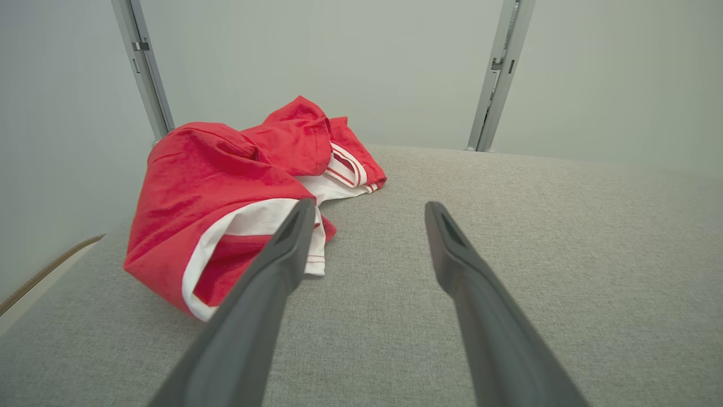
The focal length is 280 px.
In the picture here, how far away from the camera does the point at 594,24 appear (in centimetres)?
67.1

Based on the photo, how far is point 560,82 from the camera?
2.465 feet

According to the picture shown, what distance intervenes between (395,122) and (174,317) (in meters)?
0.753

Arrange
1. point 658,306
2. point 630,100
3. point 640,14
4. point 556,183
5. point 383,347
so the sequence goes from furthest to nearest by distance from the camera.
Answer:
point 630,100 > point 640,14 > point 556,183 > point 658,306 > point 383,347

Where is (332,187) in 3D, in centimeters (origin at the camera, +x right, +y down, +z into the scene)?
(-3.5, -0.8, 33.8)

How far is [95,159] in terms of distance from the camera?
60.7cm

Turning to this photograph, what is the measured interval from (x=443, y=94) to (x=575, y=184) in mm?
482

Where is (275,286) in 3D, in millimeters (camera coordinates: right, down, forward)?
(-22, 24, 71)

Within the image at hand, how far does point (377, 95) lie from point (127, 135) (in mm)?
675

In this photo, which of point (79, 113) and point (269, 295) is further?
point (79, 113)

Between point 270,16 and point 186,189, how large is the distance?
69.0 cm

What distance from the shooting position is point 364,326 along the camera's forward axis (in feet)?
0.717

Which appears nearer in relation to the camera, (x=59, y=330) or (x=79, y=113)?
(x=59, y=330)

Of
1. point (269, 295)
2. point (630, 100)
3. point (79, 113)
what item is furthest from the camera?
point (630, 100)

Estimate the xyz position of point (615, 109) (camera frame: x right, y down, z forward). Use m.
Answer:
(0.739, -0.245, 0.771)

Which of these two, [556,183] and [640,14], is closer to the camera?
[556,183]

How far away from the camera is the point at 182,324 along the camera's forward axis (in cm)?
21.3

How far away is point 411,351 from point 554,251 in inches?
7.59

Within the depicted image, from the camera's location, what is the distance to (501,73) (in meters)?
0.759

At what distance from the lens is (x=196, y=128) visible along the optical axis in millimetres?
237

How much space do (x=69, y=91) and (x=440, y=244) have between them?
806 millimetres

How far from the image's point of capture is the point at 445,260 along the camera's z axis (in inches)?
3.22

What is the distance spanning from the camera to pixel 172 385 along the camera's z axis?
0.161ft
